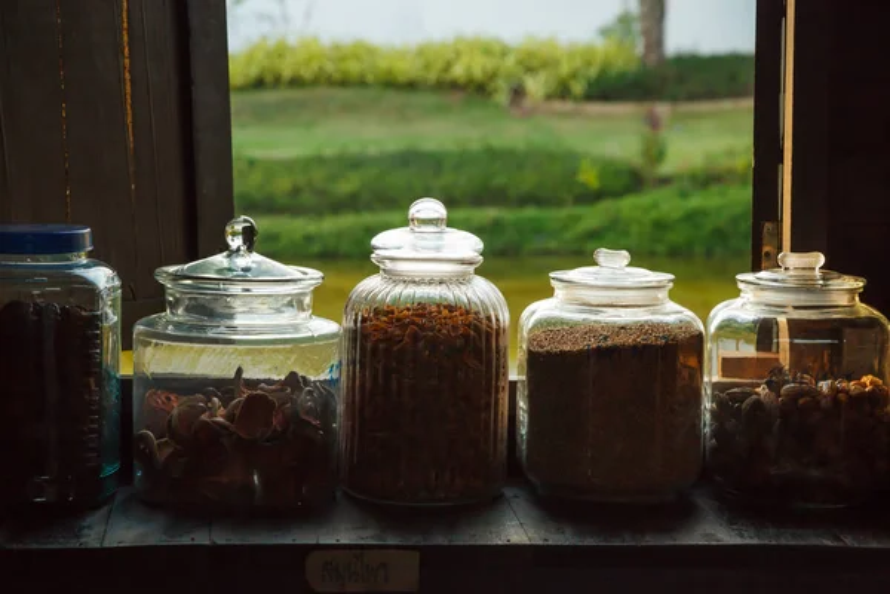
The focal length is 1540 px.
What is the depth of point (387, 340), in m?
1.459
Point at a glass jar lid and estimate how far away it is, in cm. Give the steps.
Location: (239, 268)
Edges: (157, 269), (324, 276)
Apparent size = √((324 - 157)² + (276 - 269)²) = 167 px
Actual size ≈ 15.9 cm
Depth = focal length · actual size / apparent size = 1540 · 15.9 / 167 = 146.6 cm
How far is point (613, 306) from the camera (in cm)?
150.1
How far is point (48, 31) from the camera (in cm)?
153.6
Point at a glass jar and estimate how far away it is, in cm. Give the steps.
Location: (426, 370)
Edges: (423, 504), (426, 198)
Apparent size = √((426 - 423)² + (504 - 198)²) = 306 px
Actual size ≈ 29.1 cm
Depth = focal length · actual size / apparent size = 1540 · 29.1 / 306 = 146.5 cm
